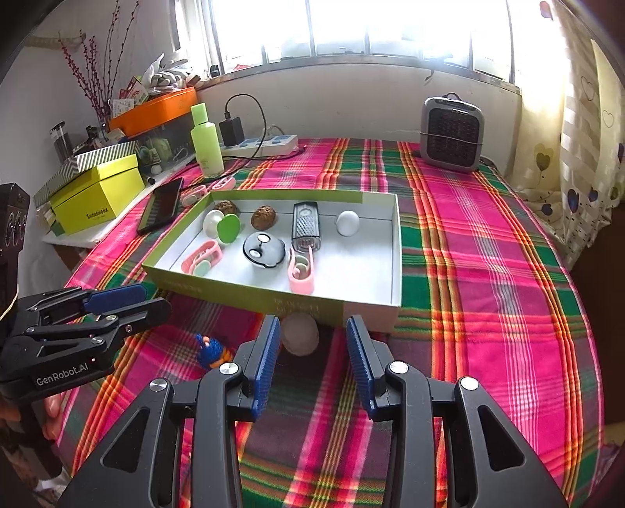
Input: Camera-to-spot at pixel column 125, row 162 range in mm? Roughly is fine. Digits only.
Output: 405
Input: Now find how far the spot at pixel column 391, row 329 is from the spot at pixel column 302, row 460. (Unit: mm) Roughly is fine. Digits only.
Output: 110
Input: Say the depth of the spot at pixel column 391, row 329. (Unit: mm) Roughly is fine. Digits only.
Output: 162
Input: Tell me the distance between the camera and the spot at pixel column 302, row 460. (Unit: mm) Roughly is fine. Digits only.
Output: 110
